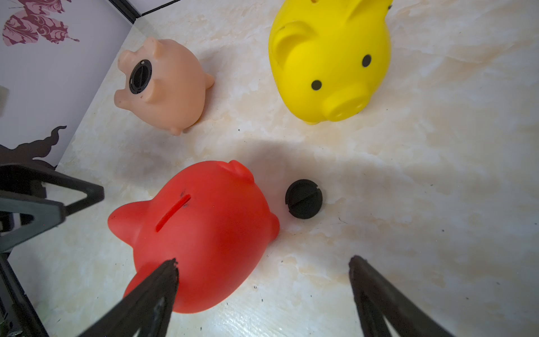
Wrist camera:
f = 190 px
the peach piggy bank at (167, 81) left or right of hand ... Left
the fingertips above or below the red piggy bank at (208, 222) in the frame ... Below
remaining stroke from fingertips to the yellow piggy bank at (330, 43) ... 93 millimetres
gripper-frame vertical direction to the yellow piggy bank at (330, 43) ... Up
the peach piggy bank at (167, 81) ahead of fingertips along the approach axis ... 188 millimetres
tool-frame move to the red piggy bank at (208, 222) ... Left 35 millimetres, then up 3 millimetres, then forward 28 millimetres
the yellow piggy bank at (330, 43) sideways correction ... Right 47 millimetres
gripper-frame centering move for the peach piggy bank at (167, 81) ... Left 120 millimetres, then up 67 millimetres
